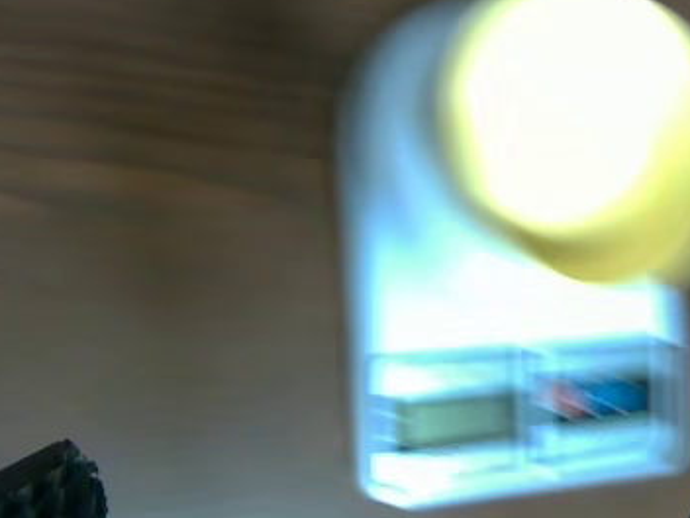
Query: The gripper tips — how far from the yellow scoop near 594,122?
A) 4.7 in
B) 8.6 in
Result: B)
